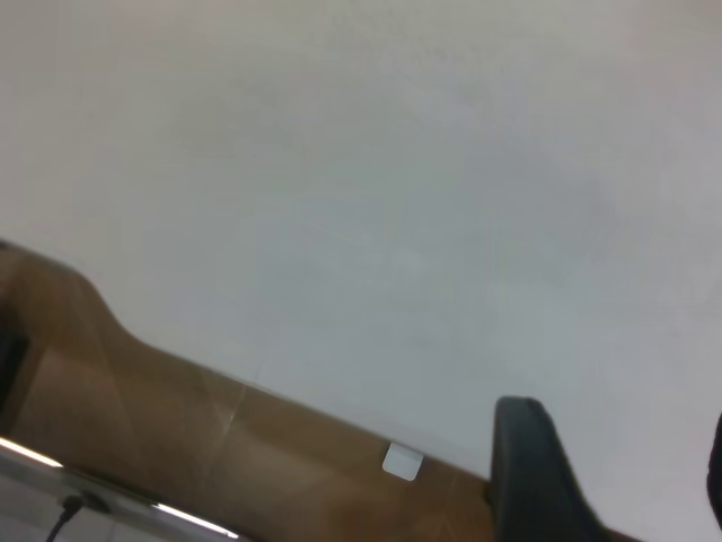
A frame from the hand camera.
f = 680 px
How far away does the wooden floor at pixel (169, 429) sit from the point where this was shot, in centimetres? roughly 120.4cm
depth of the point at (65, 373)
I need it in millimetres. roughly 1214mm
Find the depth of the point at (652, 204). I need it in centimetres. roughly 43.5cm
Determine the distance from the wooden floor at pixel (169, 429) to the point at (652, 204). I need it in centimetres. roughly 97.4cm
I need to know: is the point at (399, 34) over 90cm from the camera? no
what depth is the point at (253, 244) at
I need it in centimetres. roughly 40.9cm
